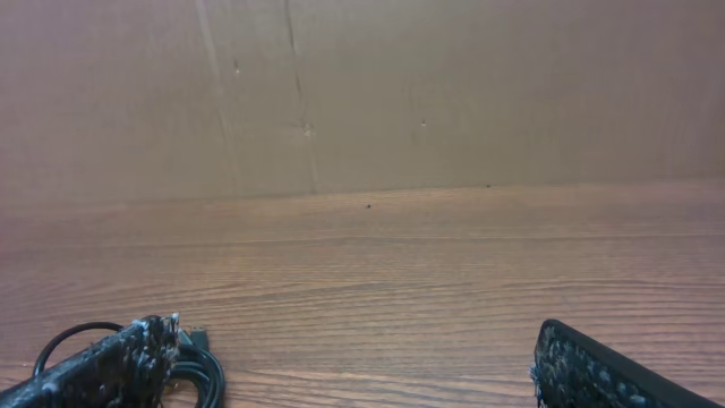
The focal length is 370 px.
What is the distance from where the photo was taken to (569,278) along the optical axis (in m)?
0.380

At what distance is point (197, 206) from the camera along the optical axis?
0.663 meters

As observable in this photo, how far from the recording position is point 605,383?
2.79 inches

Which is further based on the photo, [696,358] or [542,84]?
[542,84]

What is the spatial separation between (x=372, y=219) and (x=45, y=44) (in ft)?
2.045

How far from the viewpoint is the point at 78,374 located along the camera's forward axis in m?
0.063

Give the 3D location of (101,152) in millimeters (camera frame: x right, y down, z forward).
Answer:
(-484, -93, 683)

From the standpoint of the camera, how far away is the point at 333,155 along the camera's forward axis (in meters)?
0.624

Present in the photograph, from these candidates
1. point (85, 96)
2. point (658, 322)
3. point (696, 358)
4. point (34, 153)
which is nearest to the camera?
point (696, 358)

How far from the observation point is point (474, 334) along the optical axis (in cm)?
32.7

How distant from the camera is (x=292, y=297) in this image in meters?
0.402

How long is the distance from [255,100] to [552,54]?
45.5cm

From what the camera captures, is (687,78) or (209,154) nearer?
(687,78)

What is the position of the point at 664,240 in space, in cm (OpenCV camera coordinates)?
(35.2, 4.5, 42.1)

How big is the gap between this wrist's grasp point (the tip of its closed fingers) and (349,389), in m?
0.228

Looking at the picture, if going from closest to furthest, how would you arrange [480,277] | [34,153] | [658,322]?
1. [658,322]
2. [480,277]
3. [34,153]

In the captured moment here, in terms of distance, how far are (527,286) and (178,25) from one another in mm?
615

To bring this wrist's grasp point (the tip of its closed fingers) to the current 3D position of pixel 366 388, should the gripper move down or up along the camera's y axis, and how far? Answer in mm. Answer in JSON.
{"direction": "down", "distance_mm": 113}

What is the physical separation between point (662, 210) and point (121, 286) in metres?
0.704

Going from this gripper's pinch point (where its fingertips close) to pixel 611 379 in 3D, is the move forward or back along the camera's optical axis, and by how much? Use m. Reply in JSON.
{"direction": "back", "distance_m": 0.026}

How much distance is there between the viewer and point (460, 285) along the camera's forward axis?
0.390m

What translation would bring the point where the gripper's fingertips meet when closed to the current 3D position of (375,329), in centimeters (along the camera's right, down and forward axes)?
(1.5, 8.5, 25.2)

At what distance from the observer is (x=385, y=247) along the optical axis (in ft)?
1.552

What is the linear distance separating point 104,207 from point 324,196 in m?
0.438

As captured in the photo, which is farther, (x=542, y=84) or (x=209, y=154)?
(x=209, y=154)

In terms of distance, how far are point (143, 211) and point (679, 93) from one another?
879 mm

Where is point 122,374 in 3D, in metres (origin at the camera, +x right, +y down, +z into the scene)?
(-0.048, 0.035, 0.074)
